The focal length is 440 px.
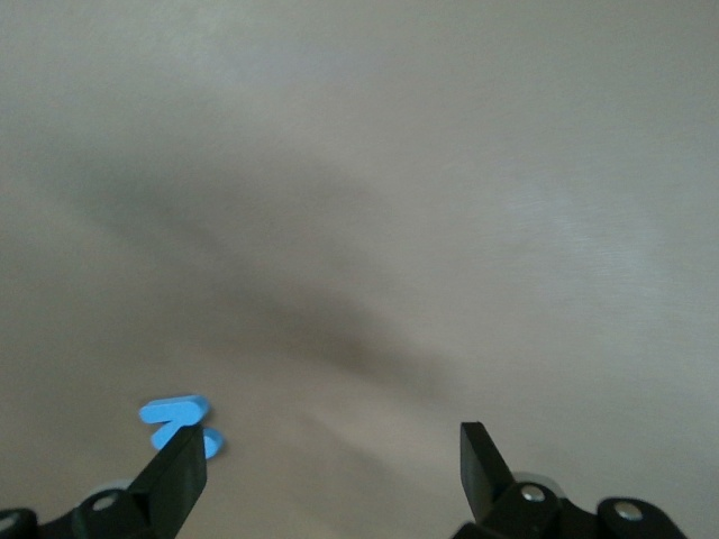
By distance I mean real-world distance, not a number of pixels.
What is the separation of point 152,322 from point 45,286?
2.26 inches

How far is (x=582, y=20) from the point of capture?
0.593 feet

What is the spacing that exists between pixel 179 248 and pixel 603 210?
195mm

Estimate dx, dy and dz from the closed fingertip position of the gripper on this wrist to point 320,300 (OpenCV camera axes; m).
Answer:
(-0.009, -0.046, 0.041)

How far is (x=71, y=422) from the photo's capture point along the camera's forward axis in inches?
8.82

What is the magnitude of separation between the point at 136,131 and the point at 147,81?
0.92 inches

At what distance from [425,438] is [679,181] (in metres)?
0.163

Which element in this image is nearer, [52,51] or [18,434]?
[52,51]

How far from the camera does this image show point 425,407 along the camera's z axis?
0.209 m

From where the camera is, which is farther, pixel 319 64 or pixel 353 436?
pixel 353 436

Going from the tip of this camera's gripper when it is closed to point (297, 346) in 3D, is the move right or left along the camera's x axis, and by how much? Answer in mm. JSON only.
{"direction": "left", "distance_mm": 20}

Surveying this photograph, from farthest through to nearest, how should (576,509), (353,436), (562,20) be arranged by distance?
(353,436)
(562,20)
(576,509)

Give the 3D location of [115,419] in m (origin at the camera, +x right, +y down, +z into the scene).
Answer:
(-0.127, 0.076, 0.222)

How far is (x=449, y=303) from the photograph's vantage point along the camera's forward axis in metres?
0.201

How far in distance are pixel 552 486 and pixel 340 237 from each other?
0.158m

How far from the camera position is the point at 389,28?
186 millimetres

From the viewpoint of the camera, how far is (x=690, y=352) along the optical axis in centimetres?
19.6

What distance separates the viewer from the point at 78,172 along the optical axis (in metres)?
0.205

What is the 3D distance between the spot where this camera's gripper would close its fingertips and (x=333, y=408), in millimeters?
49

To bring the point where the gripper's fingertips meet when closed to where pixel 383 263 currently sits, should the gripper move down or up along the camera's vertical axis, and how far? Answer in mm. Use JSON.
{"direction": "up", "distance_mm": 63}

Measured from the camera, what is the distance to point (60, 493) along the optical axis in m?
0.230

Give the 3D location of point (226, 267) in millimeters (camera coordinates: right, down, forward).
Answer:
(-64, -2, 206)

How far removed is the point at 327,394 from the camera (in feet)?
0.694

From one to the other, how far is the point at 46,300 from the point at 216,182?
0.107 meters

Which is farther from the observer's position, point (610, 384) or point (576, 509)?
point (610, 384)

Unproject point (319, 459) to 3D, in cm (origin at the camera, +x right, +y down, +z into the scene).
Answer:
(-2.1, 9.4, 21.6)

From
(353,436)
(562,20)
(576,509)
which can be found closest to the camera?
(576,509)
